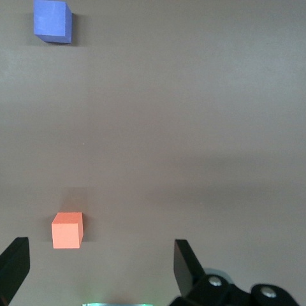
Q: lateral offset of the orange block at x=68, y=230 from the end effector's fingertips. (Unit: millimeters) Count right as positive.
-102
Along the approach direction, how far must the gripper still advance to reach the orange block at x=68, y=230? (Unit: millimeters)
376
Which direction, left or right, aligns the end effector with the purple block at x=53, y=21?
left
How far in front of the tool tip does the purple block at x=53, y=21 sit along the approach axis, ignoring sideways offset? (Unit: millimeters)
329
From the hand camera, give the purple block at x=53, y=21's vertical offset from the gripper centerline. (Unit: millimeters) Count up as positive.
272
